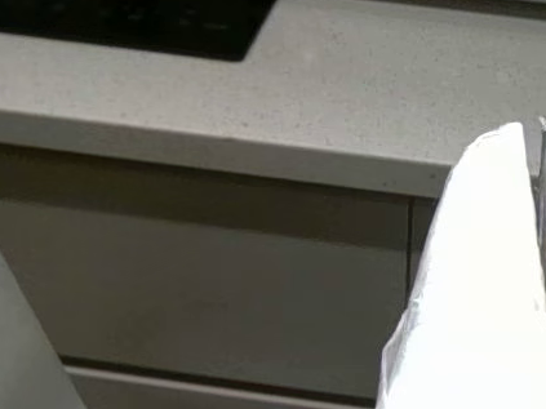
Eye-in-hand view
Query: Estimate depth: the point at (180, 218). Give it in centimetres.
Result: That's 80.0 centimetres.
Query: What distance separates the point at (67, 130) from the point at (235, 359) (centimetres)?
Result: Around 34.7 centimetres.
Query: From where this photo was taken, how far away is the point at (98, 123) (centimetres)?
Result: 72.8 centimetres.
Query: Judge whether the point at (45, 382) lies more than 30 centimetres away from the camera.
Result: yes
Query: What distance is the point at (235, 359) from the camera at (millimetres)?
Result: 960 millimetres or so.
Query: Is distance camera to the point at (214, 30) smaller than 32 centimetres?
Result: no
